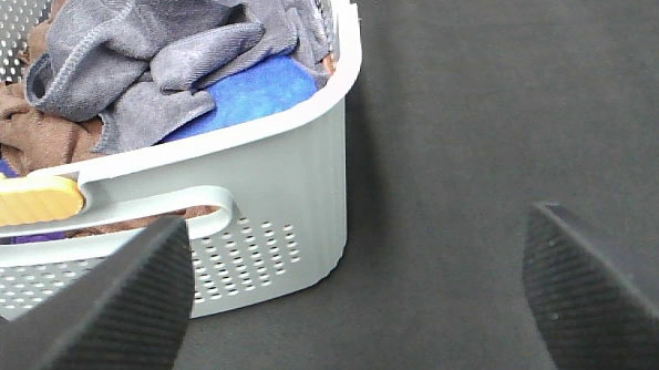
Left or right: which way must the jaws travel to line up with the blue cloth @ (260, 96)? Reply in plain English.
The side of the gripper that the blue cloth @ (260, 96) is on is the left.

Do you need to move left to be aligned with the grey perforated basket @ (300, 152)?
Yes

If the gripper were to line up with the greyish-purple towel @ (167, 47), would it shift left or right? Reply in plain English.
Relative to the gripper, the greyish-purple towel @ (167, 47) is on the left.

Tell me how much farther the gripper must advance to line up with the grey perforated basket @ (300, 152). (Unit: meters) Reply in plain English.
In the gripper's forward direction, the gap from the tips to the grey perforated basket @ (300, 152) measures 0.119 meters.

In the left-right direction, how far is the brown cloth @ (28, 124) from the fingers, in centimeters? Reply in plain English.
The left/right displacement of the brown cloth @ (28, 124) relative to the tool tip is 21.5 centimeters left.

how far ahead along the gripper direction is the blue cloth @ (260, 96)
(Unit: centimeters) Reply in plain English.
The approach depth from the fingertips to the blue cloth @ (260, 96) is about 27.5 centimeters.

